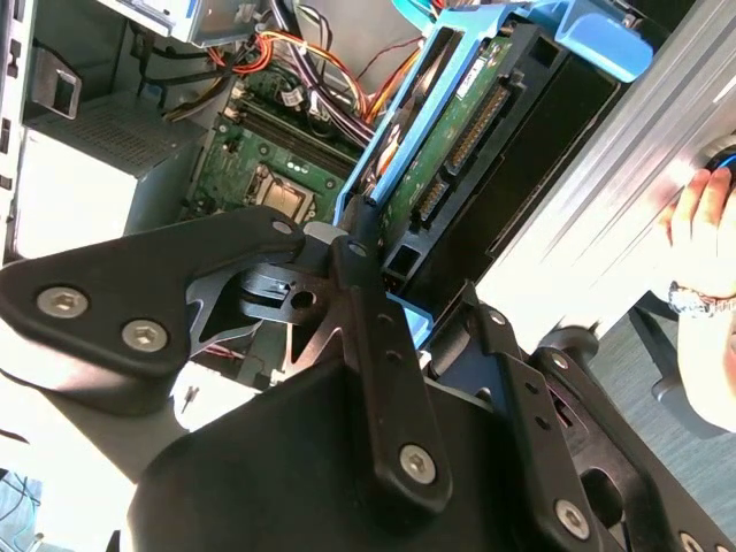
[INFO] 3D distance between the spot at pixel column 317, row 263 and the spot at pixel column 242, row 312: 2.2 cm
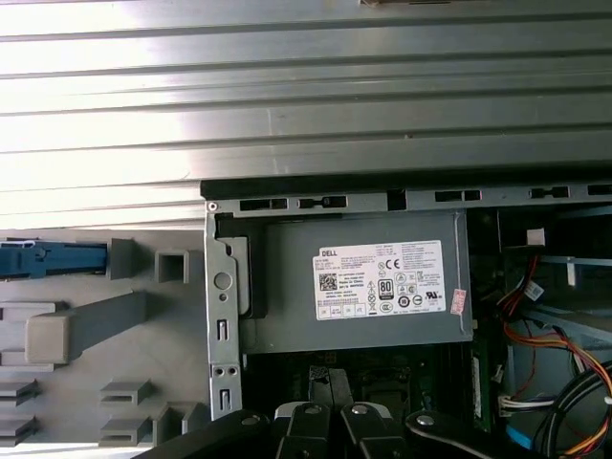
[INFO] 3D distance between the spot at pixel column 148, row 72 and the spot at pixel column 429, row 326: 36.0 cm
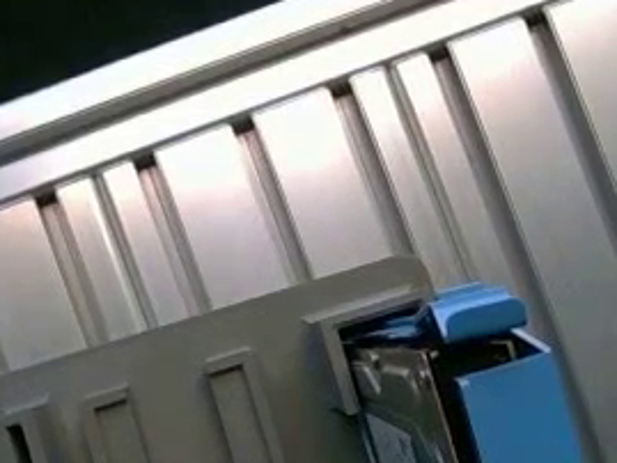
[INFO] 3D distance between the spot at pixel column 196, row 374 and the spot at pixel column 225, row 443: 2.7 cm
